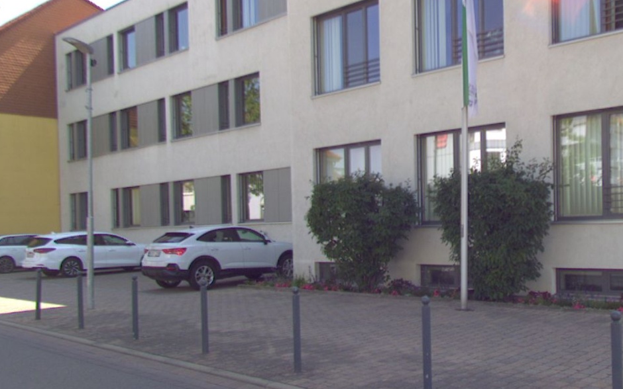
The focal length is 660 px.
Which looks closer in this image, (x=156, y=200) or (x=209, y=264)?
(x=209, y=264)

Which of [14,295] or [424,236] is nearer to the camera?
[424,236]

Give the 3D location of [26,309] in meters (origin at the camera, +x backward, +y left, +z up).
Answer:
(-14.49, 5.69, -2.33)

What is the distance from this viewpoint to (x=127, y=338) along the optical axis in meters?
10.0

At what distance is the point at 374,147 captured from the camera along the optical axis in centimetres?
1570

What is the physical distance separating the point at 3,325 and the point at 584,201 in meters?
10.6

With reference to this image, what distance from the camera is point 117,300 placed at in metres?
15.8

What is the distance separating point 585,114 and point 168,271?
10155mm

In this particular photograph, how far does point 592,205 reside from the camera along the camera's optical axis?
11822 millimetres

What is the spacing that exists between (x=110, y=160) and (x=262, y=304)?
19.4 metres

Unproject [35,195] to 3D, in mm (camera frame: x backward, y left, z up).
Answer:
(-34310, 12917, -128)

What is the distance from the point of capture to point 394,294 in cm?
1303

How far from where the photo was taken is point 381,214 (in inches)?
568

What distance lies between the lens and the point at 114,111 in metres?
30.7

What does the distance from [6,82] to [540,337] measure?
3153cm

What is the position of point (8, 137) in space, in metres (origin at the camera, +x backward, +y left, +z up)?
(-33.75, 13.81, 2.50)

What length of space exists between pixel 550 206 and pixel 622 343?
402cm

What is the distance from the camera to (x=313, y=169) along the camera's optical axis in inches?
667

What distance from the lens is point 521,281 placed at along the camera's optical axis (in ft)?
37.1

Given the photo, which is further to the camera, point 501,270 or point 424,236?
point 424,236

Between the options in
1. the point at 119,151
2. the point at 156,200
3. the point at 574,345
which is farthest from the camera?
the point at 119,151

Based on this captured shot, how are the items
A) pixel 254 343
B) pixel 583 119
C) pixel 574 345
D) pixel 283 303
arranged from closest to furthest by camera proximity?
pixel 574 345
pixel 254 343
pixel 583 119
pixel 283 303

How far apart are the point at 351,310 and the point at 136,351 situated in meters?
4.06
